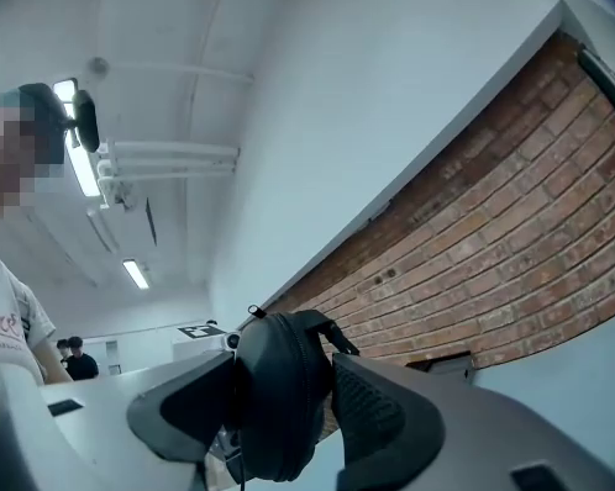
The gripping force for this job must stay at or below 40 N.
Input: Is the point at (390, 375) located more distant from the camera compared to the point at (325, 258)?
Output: No
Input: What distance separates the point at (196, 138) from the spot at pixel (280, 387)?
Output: approx 255.3 centimetres
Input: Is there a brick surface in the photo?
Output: Yes, there is a brick surface on the right side.
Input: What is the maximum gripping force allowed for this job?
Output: 40 N
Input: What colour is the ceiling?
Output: The ceiling is white.
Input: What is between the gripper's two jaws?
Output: A dark, rounded case-like object with a zip
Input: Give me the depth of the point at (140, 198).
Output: It's roughly 201.9 centimetres from the lens.
